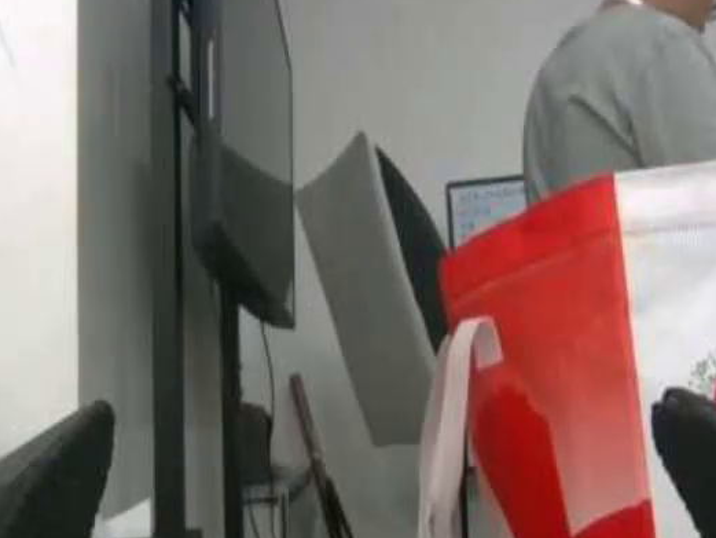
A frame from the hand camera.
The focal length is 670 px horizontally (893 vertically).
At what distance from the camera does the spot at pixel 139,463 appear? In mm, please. 1104
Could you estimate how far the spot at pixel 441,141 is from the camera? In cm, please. 305.5
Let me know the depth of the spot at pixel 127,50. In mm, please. 1150
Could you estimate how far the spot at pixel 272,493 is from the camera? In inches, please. 85.4
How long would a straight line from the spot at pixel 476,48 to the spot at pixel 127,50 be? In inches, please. 86.7
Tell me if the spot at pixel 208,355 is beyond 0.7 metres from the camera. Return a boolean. True
